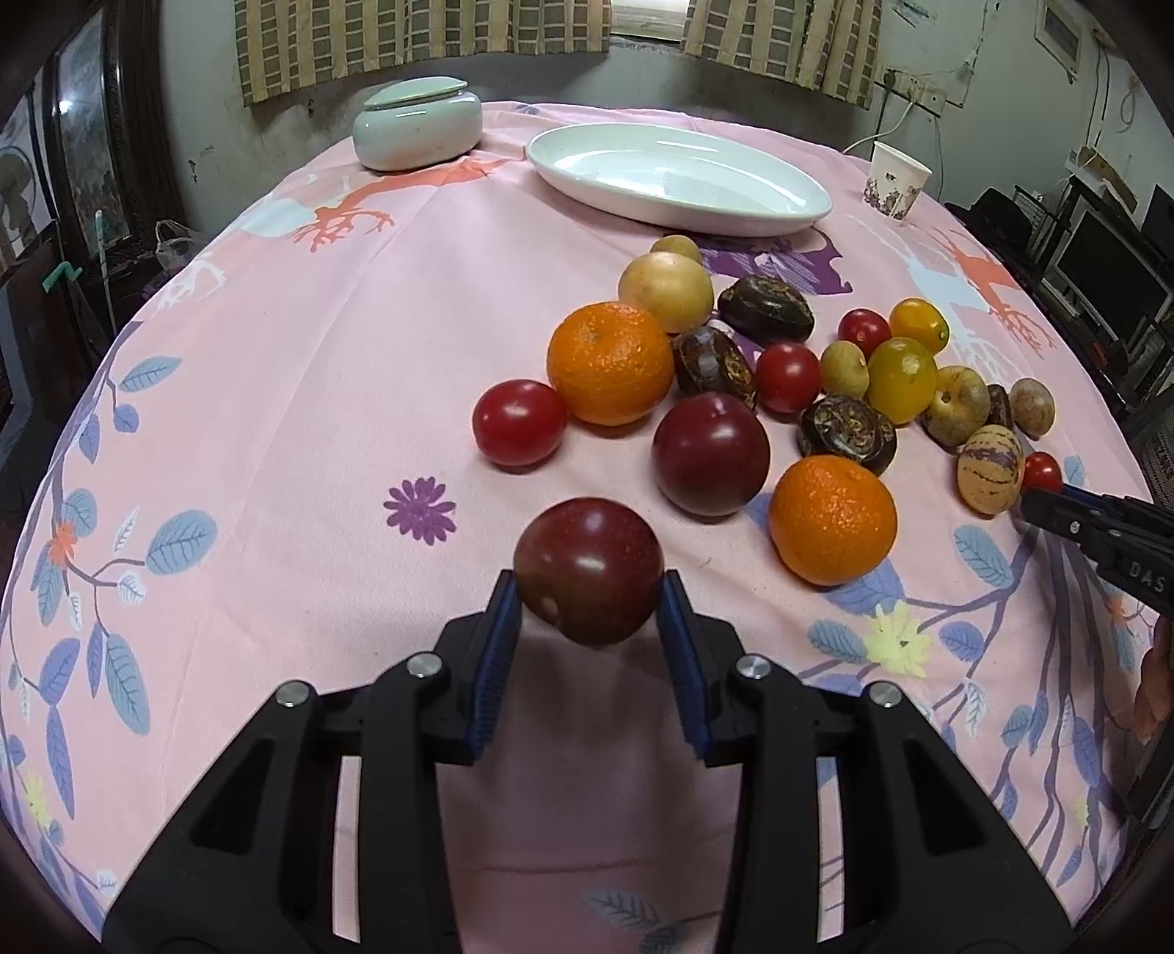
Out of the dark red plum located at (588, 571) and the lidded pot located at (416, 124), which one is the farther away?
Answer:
It's the lidded pot.
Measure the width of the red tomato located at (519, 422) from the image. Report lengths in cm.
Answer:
About 3.2 centimetres across.
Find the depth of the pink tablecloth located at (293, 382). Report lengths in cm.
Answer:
Estimated at 17.5 centimetres.
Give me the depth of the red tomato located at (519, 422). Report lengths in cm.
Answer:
It's about 14.5 centimetres away.
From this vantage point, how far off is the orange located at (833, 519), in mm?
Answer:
Roughly 120 millimetres from the viewpoint.
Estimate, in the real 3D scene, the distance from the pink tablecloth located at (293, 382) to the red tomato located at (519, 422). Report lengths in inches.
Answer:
That's roughly 4.8 inches.
